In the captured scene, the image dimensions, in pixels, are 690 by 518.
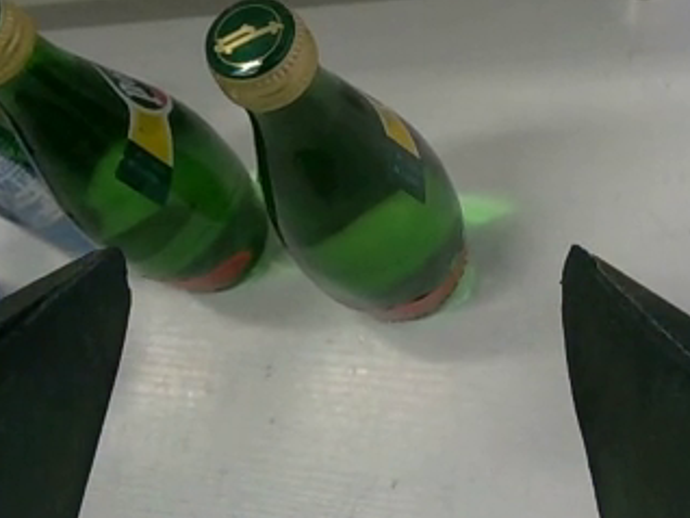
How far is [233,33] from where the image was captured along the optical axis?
218mm

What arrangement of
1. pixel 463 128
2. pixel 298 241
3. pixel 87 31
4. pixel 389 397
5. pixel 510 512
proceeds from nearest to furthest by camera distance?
1. pixel 298 241
2. pixel 510 512
3. pixel 389 397
4. pixel 463 128
5. pixel 87 31

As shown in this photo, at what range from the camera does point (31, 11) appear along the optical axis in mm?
496

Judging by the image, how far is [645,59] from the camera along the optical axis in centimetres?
38.5

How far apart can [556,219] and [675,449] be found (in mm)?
289

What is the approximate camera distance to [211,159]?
1.119ft

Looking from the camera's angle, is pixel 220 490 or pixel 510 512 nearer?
pixel 510 512

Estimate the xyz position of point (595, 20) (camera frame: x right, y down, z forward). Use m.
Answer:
(0.121, -0.115, 0.398)

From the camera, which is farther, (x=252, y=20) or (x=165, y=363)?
(x=165, y=363)

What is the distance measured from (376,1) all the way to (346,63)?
39 mm

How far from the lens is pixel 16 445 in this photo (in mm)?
110

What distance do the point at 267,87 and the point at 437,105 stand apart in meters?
0.20

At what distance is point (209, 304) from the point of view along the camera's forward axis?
0.41m

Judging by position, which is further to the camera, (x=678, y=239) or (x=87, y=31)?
(x=87, y=31)

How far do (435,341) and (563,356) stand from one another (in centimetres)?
5.4

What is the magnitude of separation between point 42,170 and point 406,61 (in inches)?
7.64

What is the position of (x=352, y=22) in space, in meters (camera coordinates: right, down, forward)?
(0.004, -0.123, 0.434)

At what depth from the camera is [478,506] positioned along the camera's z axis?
0.35m

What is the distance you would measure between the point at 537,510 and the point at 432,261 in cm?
10.8

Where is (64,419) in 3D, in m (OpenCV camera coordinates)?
(-0.040, 0.023, 0.125)

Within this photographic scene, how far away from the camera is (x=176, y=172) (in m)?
0.32

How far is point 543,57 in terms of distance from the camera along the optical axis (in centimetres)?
40.0

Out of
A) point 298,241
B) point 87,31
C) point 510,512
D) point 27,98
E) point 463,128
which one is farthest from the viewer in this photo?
point 87,31
